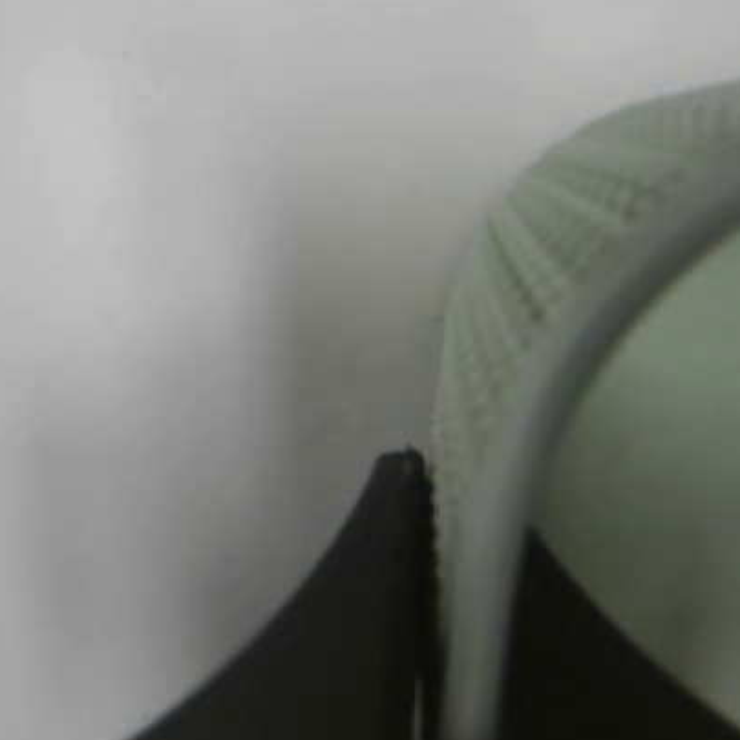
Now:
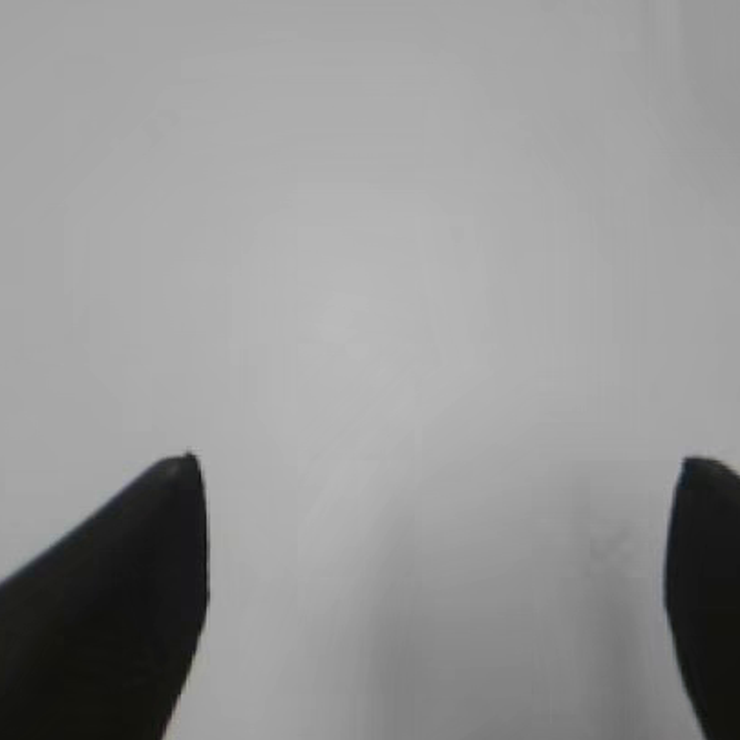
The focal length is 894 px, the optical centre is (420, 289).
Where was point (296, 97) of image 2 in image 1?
out of view
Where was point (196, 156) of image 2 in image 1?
out of view
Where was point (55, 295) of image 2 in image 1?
out of view
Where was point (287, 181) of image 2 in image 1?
out of view
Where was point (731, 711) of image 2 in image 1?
on the gripper
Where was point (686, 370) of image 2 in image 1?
out of view
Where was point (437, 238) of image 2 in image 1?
out of view
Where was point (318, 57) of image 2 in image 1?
out of view
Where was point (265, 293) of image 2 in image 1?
out of view
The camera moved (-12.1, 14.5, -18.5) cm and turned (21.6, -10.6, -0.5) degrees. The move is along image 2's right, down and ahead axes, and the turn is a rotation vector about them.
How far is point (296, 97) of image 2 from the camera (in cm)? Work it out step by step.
In image 1: out of view, so can't triangulate
Depth by eye ≈ 36.4 cm
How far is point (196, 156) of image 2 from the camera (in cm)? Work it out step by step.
In image 1: out of view, so can't triangulate
Depth by eye ≈ 35.8 cm
